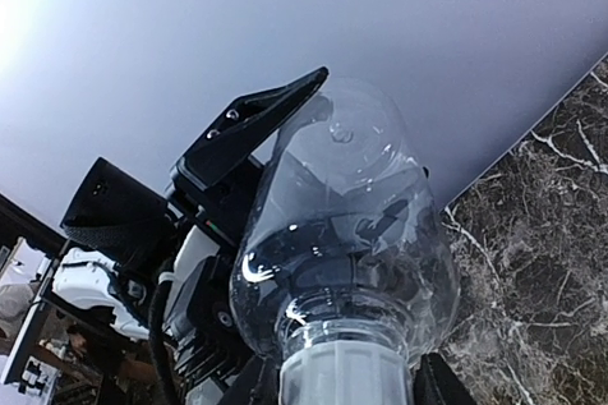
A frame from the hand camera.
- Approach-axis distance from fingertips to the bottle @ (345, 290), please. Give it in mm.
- 9 mm
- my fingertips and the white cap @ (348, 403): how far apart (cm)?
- 2.7 cm
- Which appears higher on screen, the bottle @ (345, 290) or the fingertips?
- the bottle @ (345, 290)
